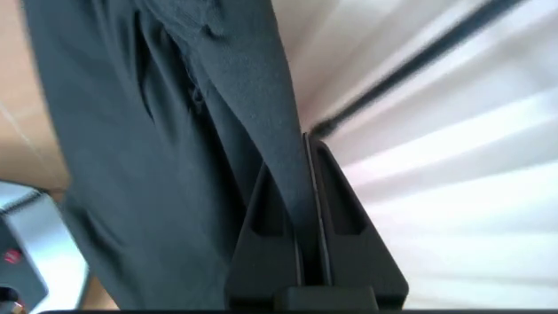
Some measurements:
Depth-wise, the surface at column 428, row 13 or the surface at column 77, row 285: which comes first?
The surface at column 428, row 13.
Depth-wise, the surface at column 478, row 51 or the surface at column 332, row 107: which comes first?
The surface at column 478, row 51.
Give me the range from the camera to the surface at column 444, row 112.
74.0 cm.
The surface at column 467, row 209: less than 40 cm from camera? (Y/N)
N.
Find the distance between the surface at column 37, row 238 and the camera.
77.6 cm.
